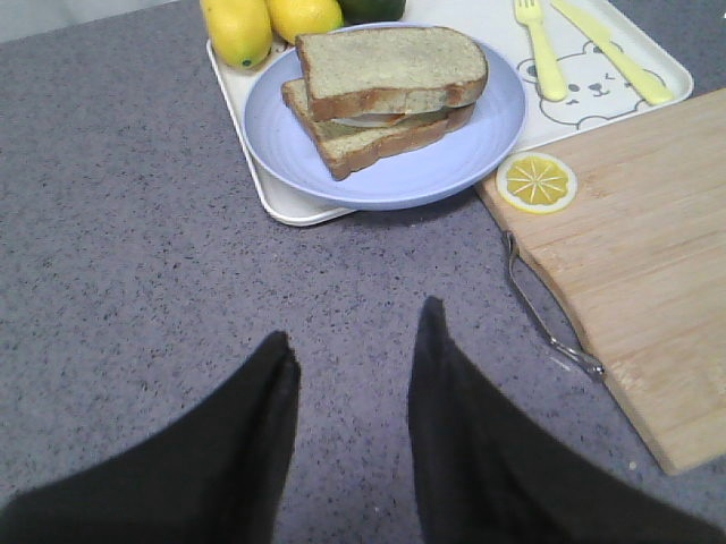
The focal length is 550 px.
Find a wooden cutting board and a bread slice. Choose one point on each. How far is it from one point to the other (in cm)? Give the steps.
Wooden cutting board: at (631, 257), depth: about 36.9 cm
Bread slice: at (389, 68), depth: about 41.4 cm
Offset in the image plane: about 21.0 cm
Depth offset = 41.4 - 36.9 = 4.5 cm
Straight-line distance = sqrt(offset in the image plane^2 + depth offset^2) = sqrt(21.0^2 + 4.5^2) = 21.5 cm
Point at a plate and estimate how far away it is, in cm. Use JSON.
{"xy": [422, 176], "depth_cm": 42.6}
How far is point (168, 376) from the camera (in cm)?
35.6
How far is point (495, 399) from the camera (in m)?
0.09
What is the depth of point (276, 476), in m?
0.10
